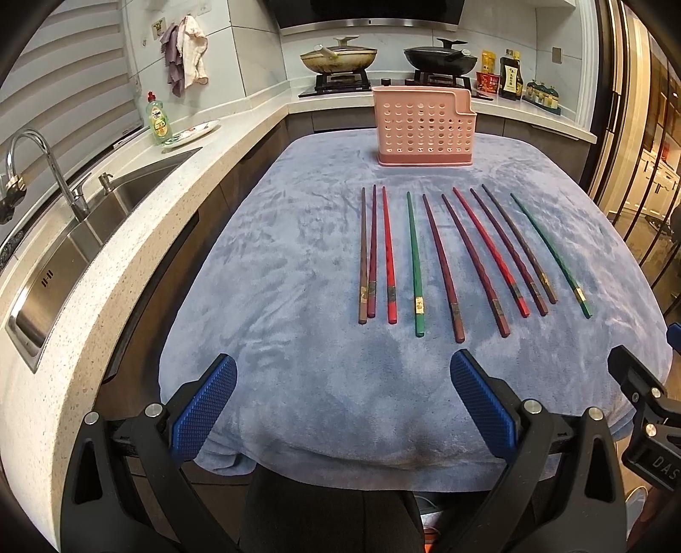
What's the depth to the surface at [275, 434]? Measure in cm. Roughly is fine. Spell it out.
Seventeen centimetres.
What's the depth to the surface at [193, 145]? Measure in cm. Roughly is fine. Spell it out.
Fifty-five centimetres.
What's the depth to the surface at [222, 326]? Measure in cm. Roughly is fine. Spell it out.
Twenty-five centimetres.
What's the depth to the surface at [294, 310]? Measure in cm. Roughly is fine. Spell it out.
Twenty-five centimetres.
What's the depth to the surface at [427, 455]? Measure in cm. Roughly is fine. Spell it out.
Fifteen centimetres.
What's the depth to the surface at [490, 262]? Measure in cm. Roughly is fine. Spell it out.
Twenty-six centimetres.
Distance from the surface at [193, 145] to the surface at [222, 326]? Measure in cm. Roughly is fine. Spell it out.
Fifty-six centimetres.
